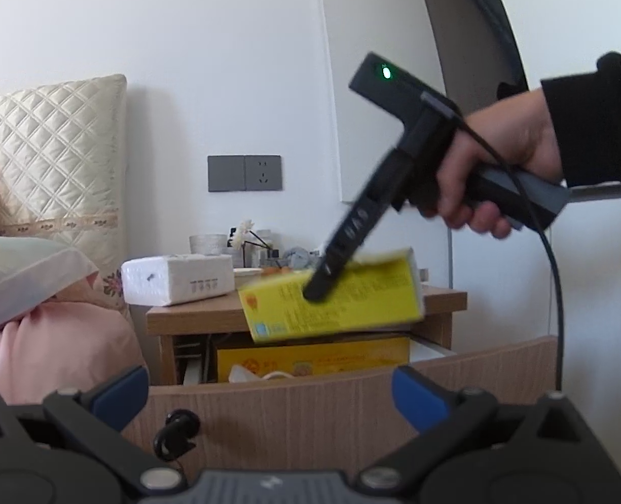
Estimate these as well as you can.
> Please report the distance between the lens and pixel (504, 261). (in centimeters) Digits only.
80.7
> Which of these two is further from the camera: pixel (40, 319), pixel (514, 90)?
pixel (514, 90)
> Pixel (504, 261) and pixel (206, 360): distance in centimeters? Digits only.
70.6
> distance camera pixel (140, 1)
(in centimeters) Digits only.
77.2
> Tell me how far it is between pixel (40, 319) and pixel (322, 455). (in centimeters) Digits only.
37.7
